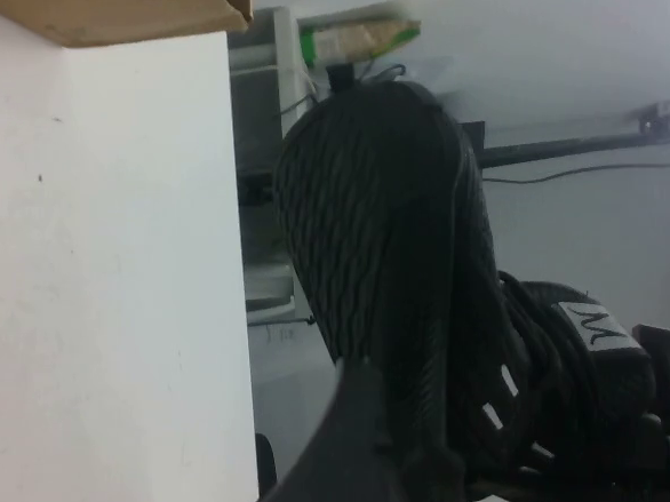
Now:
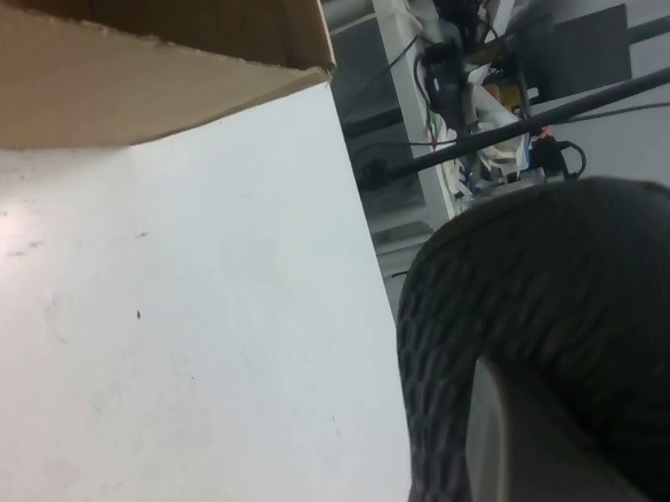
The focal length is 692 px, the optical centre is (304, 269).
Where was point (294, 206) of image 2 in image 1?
[181, 170]
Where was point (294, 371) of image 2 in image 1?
[153, 297]
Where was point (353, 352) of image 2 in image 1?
[204, 314]
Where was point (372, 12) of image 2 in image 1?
[274, 64]
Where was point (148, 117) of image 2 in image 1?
[96, 9]
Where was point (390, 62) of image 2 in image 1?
[282, 110]
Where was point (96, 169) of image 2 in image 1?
[33, 52]
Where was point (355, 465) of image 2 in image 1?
[185, 403]
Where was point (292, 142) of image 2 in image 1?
[190, 121]
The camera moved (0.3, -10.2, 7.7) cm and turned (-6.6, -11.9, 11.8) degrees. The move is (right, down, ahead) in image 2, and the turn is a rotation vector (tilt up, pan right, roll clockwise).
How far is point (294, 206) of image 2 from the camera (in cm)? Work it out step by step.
Match in image 1: (181, 170)
Lens distortion: small
Without the rotation = (181, 170) rotated by (6.6, 11.9, -11.8) degrees = (298, 103)
Disparity in y = 103 - 206 = -103 px
Pixels from centre = 103 - 269 = -166 px
Depth = (focal length * move down - pixels from centre * move ahead) / disparity = (692 * (-10.2) - (-166) * 7.7) / (-103) = (-7058.4 - (-1278.2)) / (-103) = -5780.2 / (-103) = 56.1 cm
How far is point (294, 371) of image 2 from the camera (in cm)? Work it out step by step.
Match in image 1: (153, 297)
Lens distortion: small
Without the rotation = (153, 297) rotated by (6.6, 11.9, -11.8) degrees = (299, 233)
Disparity in y = 233 - 371 = -138 px
Pixels from centre = 233 - 269 = -36 px
Depth = (focal length * move down - pixels from centre * move ahead) / disparity = (692 * (-10.2) - (-36) * 7.7) / (-138) = (-7058.4 - (-277.2)) / (-138) = -6781.2 / (-138) = 49.1 cm
